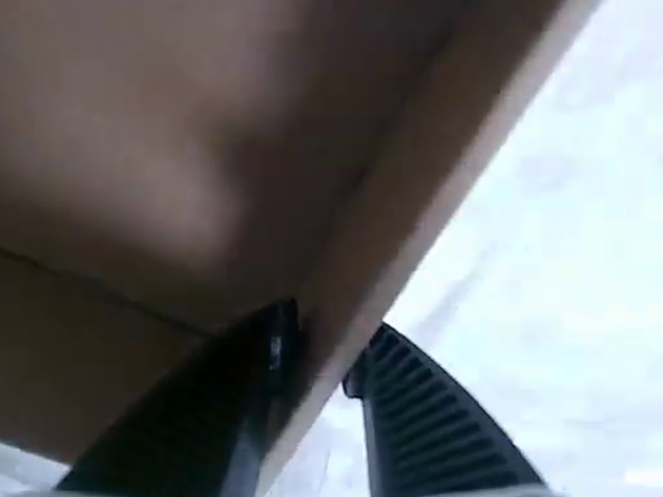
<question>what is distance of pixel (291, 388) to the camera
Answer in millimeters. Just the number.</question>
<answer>122</answer>
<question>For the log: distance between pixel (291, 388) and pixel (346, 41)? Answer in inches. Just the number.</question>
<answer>3</answer>
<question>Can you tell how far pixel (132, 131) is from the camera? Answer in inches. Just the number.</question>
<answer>6</answer>
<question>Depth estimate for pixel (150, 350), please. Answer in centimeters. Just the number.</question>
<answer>16</answer>
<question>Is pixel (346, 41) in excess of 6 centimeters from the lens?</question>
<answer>Yes</answer>
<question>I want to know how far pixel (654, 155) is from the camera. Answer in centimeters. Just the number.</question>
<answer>15</answer>
